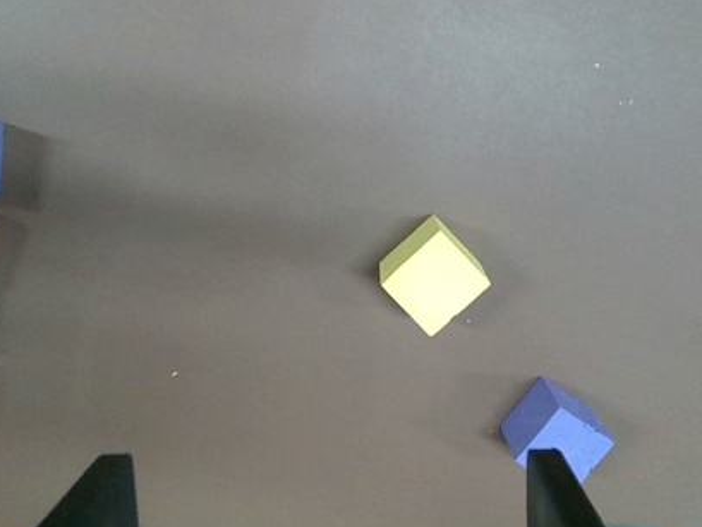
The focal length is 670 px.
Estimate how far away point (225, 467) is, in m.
0.60
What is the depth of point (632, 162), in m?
0.55
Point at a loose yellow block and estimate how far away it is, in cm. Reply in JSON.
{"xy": [433, 275], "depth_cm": 50.2}
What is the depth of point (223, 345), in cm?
57.6
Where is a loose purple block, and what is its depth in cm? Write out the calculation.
Pixel: (556, 424)
Edge pixels: (517, 404), (593, 468)
Apparent size = sqrt((593 - 517)^2 + (468 - 404)^2) = 99 px
Actual size ≈ 7.9 cm
Depth = focal length * actual size / apparent size = 670 * 7.9 / 99 = 53.5 cm
